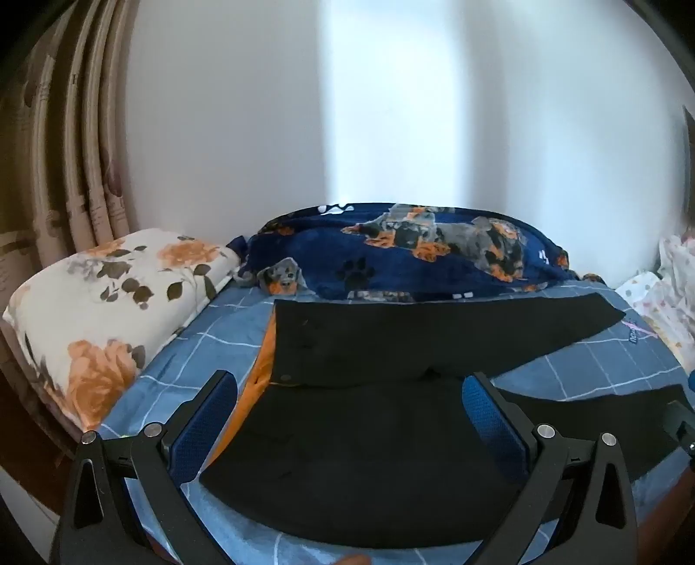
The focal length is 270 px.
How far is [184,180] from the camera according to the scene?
0.646 metres

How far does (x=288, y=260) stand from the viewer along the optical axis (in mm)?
568

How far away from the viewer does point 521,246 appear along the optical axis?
0.518 metres

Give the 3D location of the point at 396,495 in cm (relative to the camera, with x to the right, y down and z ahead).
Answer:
(4.6, 19.5, 20.2)

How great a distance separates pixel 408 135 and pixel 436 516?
2.344 feet

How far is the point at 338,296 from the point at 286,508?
415 millimetres

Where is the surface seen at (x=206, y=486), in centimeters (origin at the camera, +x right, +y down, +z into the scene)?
(-15.1, 20.5, 19.8)

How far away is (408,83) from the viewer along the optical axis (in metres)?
0.491

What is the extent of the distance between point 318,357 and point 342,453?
0.555 feet

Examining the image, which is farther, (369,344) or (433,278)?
(433,278)

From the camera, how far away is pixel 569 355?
0.348 m

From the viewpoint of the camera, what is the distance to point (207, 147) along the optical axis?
1.964 ft

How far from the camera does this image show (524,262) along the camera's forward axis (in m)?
0.515

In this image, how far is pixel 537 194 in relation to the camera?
22.75 inches

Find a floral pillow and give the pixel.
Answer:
[109,296]

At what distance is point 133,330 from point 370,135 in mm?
674

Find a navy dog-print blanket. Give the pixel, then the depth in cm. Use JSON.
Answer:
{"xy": [413, 257], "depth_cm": 52.3}

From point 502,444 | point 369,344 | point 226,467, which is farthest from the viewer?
point 369,344

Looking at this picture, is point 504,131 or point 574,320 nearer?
point 574,320
